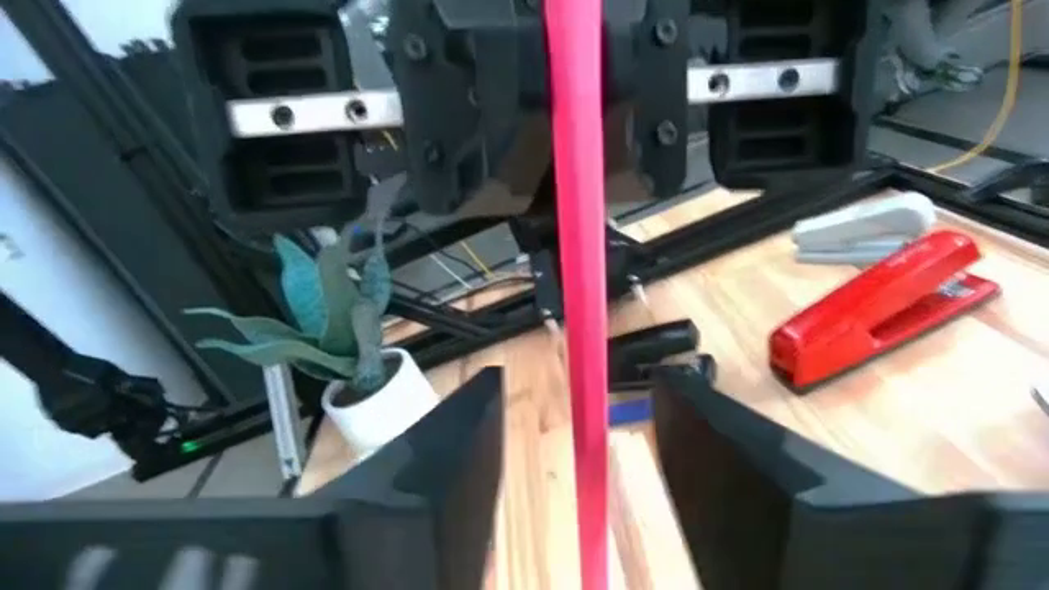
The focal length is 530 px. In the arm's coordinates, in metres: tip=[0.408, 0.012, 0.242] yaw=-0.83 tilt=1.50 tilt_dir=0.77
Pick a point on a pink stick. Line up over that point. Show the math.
Pink stick: pixel (574, 246)
Where the gripper would land: below the picture
Error right in the picture ~ 0.008 m
Error up in the picture ~ -0.006 m (measured parallel to the ground, though from here the point appears above the landing spot)
Picture right, in the arm's axes = (cos(yaw), sin(yaw)) = (cos(-0.83), sin(-0.83)) = (0.675, -0.738)
Picture up, in the arm's axes = (-sin(yaw), cos(yaw)) = (0.738, 0.675)
Move = error right * picture right + error up * picture up = 0.008 * (0.675, -0.738) + (-0.006) * (0.738, 0.675) = (0.001, -0.010) m
Goal = tip + move = (0.408, 0.012) + (0.001, -0.010) = (0.409, 0.002) m
Distance to move = sqrt(0.001**2 + (-0.010)**2) = 0.010 m
Already lined up (within 0.02 m)? 0.010 < 0.02, so yes
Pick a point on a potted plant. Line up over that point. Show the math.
Potted plant: pixel (336, 330)
Where the gripper would land: below the picture
Error right in the picture ~ -0.227 m
Error up in the picture ~ 0.313 m
Picture right, in the arm's axes = (cos(yaw), sin(yaw)) = (cos(-0.83), sin(-0.83)) = (0.675, -0.738)
Picture up, in the arm's axes = (-sin(yaw), cos(yaw)) = (0.738, 0.675)
Move = error right * picture right + error up * picture up = -0.227 * (0.675, -0.738) + 0.313 * (0.738, 0.675) = (0.078, 0.379) m
Goal = tip + move = (0.408, 0.012) + (0.078, 0.379) = (0.486, 0.391) m
Distance to move = sqrt(0.078**2 + 0.379**2) = 0.387 m
Already lined up (within 0.02 m)? 0.387 >= 0.02, so no
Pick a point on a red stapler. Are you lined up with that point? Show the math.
Red stapler: pixel (885, 308)
Where the gripper would land: below the picture
Error right in the picture ~ 0.191 m
Error up in the picture ~ 0.258 m
Picture right, in the arm's axes = (cos(yaw), sin(yaw)) = (cos(-0.83), sin(-0.83)) = (0.675, -0.738)
Picture up, in the arm's axes = (-sin(yaw), cos(yaw)) = (0.738, 0.675)
Move = error right * picture right + error up * picture up = 0.191 * (0.675, -0.738) + 0.258 * (0.738, 0.675) = (0.319, 0.033) m
Goal = tip + move = (0.408, 0.012) + (0.319, 0.033) = (0.727, 0.045) m
Distance to move = sqrt(0.319**2 + 0.033**2) = 0.321 m
Lined up (within 0.02 m)? 0.321 >= 0.02, so no
